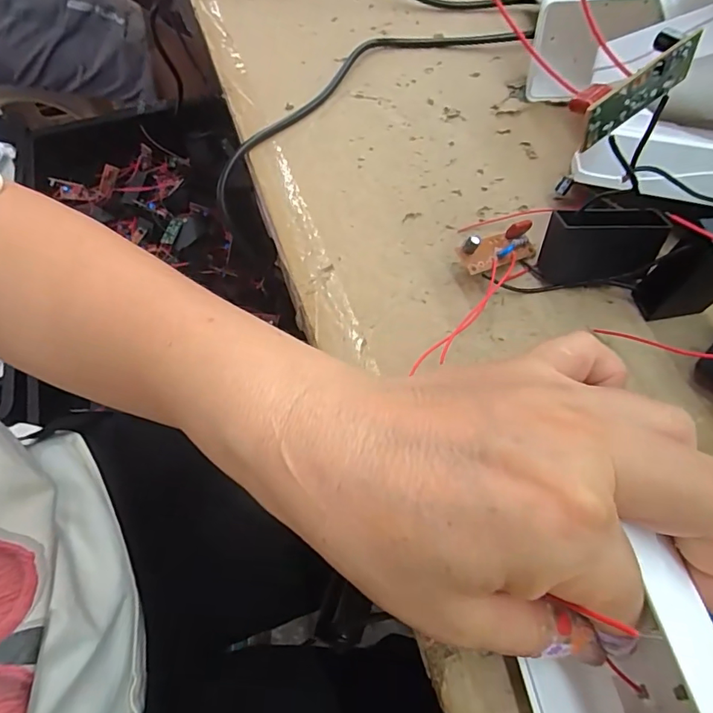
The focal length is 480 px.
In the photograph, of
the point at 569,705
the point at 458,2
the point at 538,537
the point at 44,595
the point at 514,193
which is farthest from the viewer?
the point at 458,2

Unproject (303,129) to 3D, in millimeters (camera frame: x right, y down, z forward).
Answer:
(-32, -138, 294)

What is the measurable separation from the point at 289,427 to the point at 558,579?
7.5cm

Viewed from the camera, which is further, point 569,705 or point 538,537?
point 569,705

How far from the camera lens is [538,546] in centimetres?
10.5

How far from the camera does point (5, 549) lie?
0.227m

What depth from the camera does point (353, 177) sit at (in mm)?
274

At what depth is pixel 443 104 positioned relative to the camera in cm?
30.4

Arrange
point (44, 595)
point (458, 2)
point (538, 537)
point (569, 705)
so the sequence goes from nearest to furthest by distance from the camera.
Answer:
point (538, 537) < point (569, 705) < point (44, 595) < point (458, 2)

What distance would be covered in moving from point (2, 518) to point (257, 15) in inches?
14.39

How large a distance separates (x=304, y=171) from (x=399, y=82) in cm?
9.8

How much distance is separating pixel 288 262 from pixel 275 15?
0.759 ft

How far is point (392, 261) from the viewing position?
0.245 metres

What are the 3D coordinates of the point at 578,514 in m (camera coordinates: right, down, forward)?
(0.048, 0.034, 0.104)

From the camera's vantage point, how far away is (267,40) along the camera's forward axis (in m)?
0.344

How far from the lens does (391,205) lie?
0.863ft

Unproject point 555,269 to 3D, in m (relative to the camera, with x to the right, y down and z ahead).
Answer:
(0.097, -0.043, 0.236)

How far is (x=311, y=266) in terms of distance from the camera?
24.3cm

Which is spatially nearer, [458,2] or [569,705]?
[569,705]

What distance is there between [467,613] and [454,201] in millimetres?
210

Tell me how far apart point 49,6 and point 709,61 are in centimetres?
92.6

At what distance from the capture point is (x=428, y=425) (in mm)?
126

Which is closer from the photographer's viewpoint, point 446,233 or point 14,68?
point 446,233
